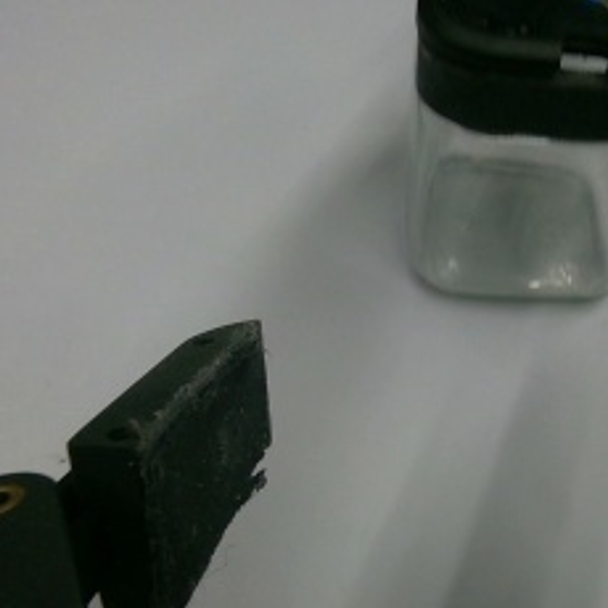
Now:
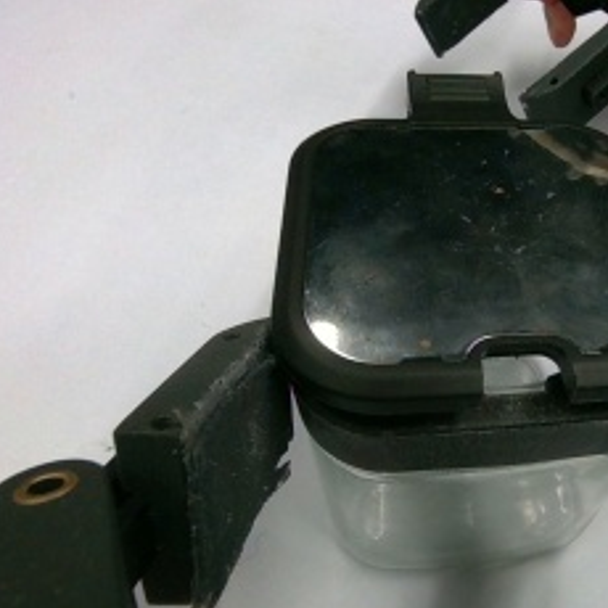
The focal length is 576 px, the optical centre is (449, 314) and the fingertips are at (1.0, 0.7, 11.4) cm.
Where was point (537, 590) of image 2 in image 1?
[573, 334]
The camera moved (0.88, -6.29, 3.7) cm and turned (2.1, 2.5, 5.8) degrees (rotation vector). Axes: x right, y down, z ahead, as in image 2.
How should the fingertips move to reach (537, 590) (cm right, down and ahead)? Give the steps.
Match in image 1: (573, 334)
Lens distortion: small
Corrected for the turn = (573, 334) rotated by (-2.1, -2.5, -5.8) degrees = (550, 344)
Parallax in y = 344 - 590 = -246 px
Pixels from centre = 344 - 314 = 30 px
Depth = (focal length × move down - pixels from centre × move ahead) / parallax = (576 × (-6.29) - 30 × 3.7) / (-246) = (-3623.04 - 111) / (-246) = -3734.04 / (-246) = 15.2 cm
Right of the camera = (x - centre x) × depth / focal length = (537 - 449) × 15.2 / 576 = 2.3 cm
Down from the camera = (y - centre y) × depth / focal length = (590 - 314) × 15.2 / 576 = 7.3 cm
From the fingertips = (right, down, depth) - fingertips = (2.3, 7.3, 15.2) - (1.0, 0.7, 11.4) = (1.3, 6.6, 3.8) cm
Would the fingertips close on that exact spot? no
